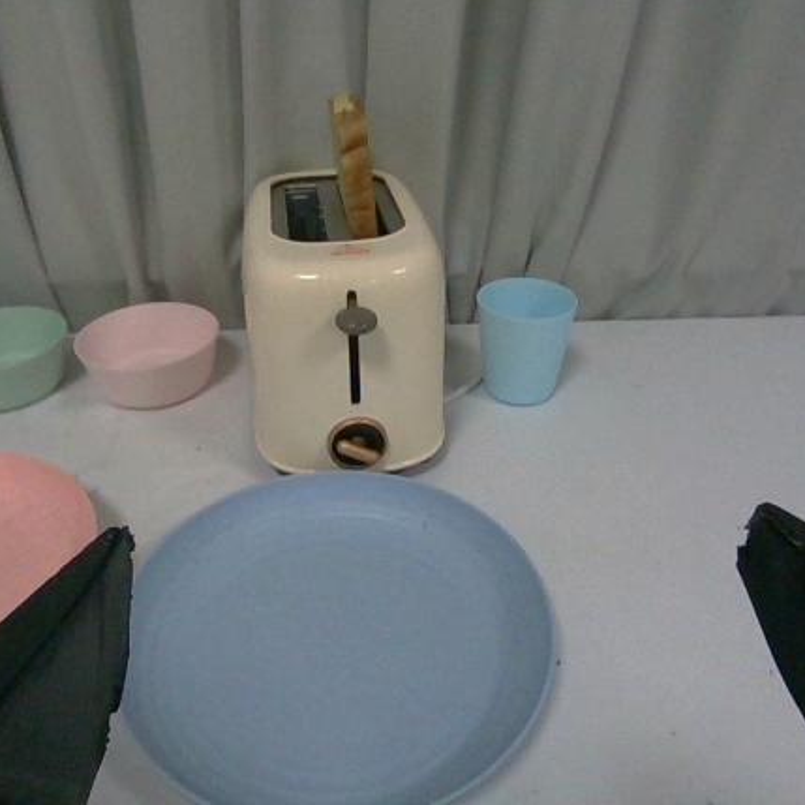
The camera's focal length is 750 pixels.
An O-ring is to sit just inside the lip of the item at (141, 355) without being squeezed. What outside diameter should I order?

About 10.7 cm.

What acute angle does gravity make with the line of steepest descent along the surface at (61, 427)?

About 90 deg.

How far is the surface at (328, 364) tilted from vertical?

About 5 deg.

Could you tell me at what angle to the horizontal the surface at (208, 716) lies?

About 7 deg.

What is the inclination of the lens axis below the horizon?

About 34 deg.

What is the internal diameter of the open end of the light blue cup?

About 7.0 cm.

